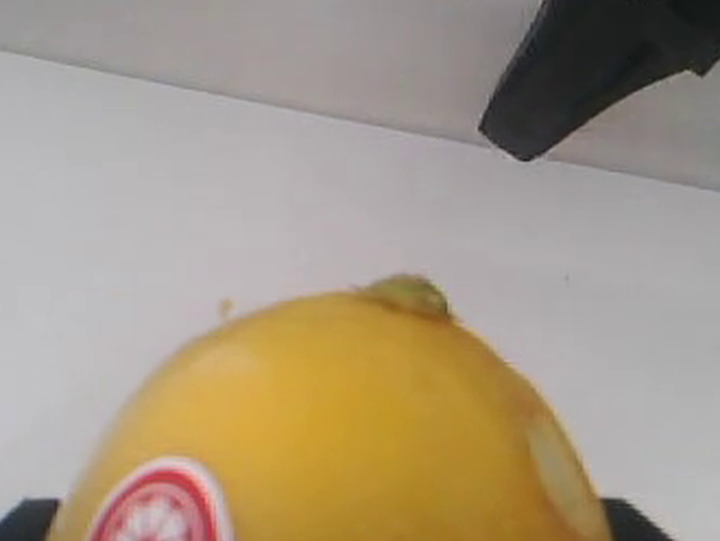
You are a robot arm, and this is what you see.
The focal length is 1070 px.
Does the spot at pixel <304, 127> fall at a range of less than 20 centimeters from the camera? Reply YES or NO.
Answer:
NO.
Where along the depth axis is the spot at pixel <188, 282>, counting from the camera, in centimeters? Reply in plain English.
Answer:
The spot at pixel <188, 282> appears at a camera distance of 46.2 centimeters.
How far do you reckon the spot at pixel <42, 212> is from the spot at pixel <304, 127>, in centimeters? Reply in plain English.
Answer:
The real-world distance between the spot at pixel <42, 212> and the spot at pixel <304, 127> is approximately 15.0 centimeters.
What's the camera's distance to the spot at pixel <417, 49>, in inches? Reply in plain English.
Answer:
In camera coordinates, the spot at pixel <417, 49> has a depth of 26.7 inches.
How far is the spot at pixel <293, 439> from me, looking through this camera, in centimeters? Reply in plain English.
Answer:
The depth of the spot at pixel <293, 439> is 8.1 centimeters.
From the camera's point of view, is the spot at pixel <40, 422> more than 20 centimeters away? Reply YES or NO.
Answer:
YES.
